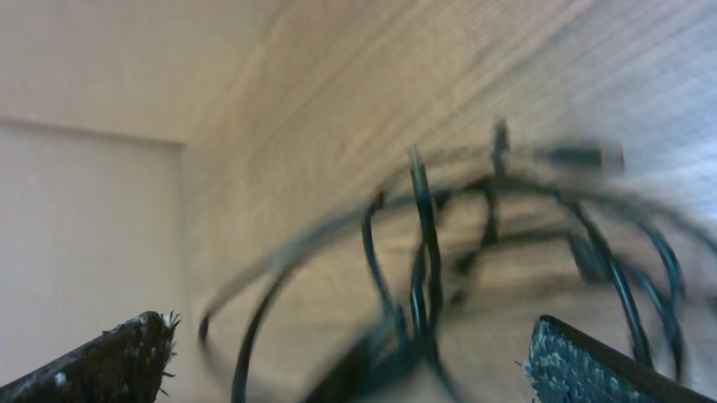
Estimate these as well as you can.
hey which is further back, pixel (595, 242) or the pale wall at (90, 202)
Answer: The pale wall at (90, 202)
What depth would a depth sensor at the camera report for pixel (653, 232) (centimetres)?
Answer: Around 19.7cm
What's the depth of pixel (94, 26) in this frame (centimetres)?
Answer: Around 52.0cm
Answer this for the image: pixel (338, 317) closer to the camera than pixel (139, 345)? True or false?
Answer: False
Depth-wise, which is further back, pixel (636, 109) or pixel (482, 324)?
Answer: Pixel (482, 324)
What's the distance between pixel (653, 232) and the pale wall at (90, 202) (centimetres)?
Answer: Around 97.1cm
